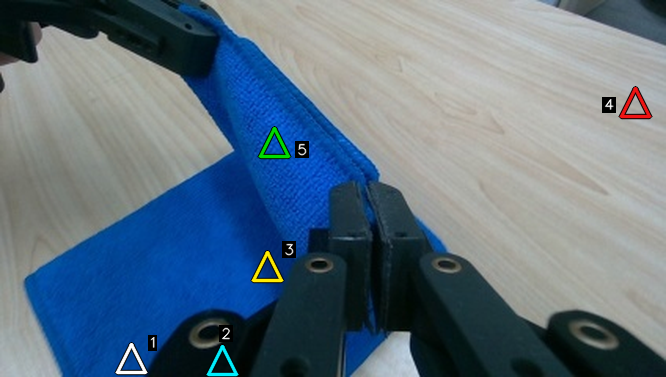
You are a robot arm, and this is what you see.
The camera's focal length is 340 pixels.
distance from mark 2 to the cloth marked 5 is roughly 0.08 m
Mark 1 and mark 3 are 0.08 m apart.
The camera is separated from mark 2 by 0.05 m.
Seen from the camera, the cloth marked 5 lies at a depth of 0.12 m.
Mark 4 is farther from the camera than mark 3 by 0.06 m.
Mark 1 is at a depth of 0.16 m.
